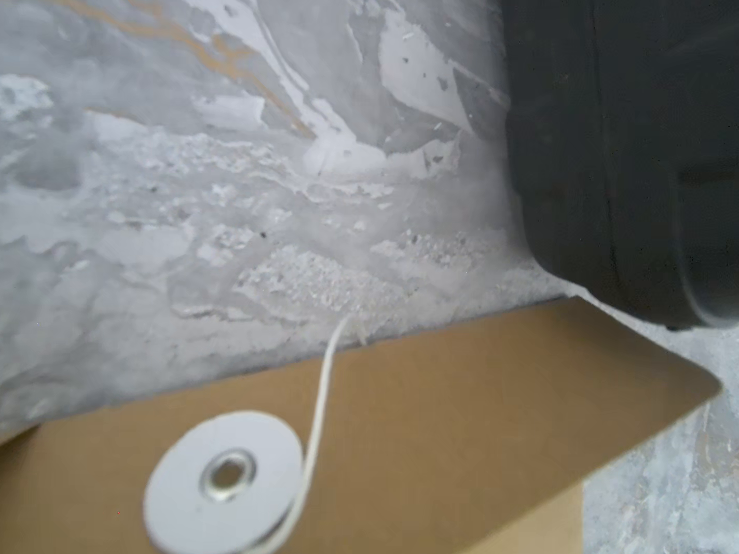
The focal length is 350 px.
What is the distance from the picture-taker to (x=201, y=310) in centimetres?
7.9

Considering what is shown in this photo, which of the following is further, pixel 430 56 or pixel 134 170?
pixel 430 56

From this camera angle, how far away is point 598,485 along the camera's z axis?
0.14m

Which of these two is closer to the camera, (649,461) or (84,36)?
(84,36)

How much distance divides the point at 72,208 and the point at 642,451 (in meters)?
0.21

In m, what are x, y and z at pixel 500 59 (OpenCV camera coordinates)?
(0.040, -0.062, 0.100)

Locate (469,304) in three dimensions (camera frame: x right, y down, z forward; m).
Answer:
(0.031, 0.008, 0.107)

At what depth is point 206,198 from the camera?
0.08 metres

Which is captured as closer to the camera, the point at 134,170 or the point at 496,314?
the point at 134,170

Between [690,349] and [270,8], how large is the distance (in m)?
0.21

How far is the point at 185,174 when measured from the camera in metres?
0.07

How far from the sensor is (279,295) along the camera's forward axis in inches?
3.35

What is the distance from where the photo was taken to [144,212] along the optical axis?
2.86 inches

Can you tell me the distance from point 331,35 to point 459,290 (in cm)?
7.3

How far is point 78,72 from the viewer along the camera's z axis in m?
0.07

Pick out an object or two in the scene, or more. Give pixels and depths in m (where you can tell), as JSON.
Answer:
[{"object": "black case", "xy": [696, 144], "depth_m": 0.064}, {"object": "thin cord", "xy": [318, 404]}]

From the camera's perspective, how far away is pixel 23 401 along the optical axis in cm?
7.0

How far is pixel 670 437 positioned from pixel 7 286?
9.18 inches
